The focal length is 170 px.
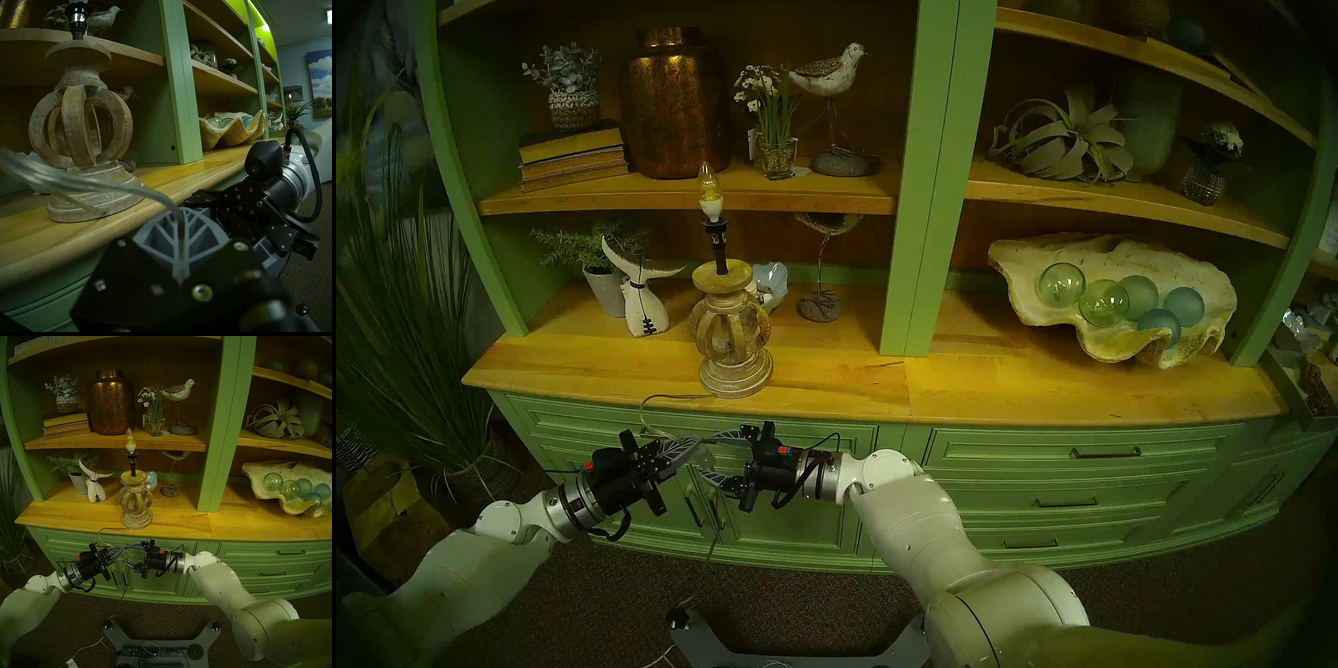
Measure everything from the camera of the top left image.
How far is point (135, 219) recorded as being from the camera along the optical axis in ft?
0.635

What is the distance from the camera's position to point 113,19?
0.479 meters

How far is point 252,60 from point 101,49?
1249mm

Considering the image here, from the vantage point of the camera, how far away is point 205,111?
1.060 metres

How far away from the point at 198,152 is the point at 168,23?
1.345ft

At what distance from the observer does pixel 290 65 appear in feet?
8.483

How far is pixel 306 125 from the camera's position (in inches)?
103.30

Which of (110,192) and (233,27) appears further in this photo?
(233,27)

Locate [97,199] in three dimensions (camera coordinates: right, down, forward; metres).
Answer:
(-0.080, 0.039, 0.197)

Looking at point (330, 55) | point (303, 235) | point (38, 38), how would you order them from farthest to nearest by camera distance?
point (330, 55)
point (38, 38)
point (303, 235)

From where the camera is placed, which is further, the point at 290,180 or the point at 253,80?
the point at 253,80

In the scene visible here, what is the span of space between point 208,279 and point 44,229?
0.194 metres

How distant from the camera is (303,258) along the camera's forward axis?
0.902m

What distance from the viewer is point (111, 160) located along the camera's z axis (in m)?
0.234

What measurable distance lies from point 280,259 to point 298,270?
1.169 m

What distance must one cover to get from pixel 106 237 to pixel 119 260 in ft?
0.362

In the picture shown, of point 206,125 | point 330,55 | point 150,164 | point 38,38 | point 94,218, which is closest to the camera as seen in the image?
point 94,218

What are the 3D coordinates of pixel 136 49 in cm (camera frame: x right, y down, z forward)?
(-7.9, -29.5, 40.3)

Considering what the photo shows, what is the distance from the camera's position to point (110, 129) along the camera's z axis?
2.079 ft

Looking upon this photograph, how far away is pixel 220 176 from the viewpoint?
33.1 cm

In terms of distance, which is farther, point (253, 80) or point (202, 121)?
point (253, 80)

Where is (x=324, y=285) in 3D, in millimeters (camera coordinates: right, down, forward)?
(853, 664, 650)

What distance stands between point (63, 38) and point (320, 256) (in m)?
1.591
